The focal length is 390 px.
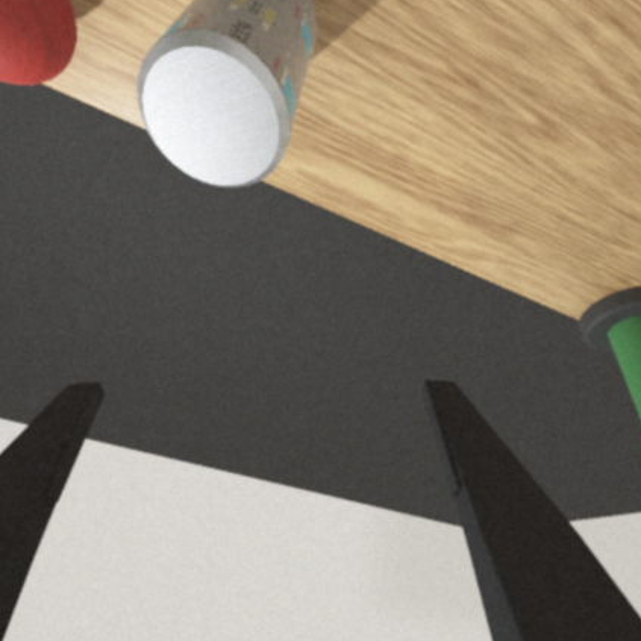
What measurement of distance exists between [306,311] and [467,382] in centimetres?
104.5

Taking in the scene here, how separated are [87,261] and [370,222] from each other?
5.783 ft

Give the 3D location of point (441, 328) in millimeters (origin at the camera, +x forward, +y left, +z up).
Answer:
(1868, -569, -36)

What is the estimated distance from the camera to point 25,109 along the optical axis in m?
1.193

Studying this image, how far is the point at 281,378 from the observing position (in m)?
2.424

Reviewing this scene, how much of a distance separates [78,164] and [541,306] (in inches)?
73.20

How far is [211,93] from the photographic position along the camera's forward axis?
158 millimetres

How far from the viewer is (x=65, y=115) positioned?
119.8 cm

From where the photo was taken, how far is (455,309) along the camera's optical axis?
5.760 feet

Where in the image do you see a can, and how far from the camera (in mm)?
[231,73], 152 mm

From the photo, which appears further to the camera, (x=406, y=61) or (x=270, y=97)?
(x=406, y=61)

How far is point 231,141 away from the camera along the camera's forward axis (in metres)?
0.174

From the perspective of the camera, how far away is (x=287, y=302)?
182.4cm

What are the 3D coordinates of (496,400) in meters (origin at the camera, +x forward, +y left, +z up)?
(2.378, -1.048, -0.479)

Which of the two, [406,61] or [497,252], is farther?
[497,252]

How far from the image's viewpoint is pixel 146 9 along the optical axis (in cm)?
24.0

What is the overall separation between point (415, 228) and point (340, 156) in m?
0.095
